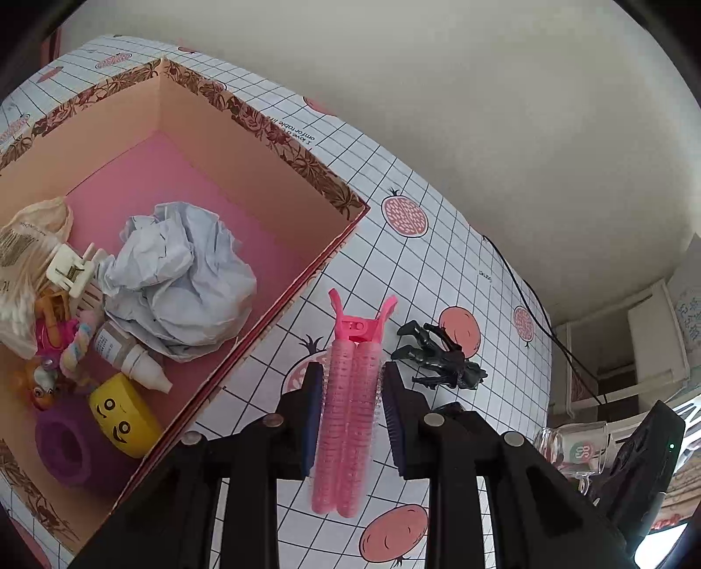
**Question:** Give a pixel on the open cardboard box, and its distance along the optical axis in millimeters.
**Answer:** x=280, y=145, 141 mm

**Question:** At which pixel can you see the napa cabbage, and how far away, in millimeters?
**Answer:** No napa cabbage in view, so I can't say.

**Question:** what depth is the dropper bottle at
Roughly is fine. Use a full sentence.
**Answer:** From the viewpoint of this photo, the dropper bottle is 105 mm away.

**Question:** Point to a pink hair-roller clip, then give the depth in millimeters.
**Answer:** x=348, y=412, 107 mm

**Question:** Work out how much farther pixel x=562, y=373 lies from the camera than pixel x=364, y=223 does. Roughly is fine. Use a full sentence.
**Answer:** The additional distance from the camera to pixel x=562, y=373, beyond pixel x=364, y=223, is 145 mm.

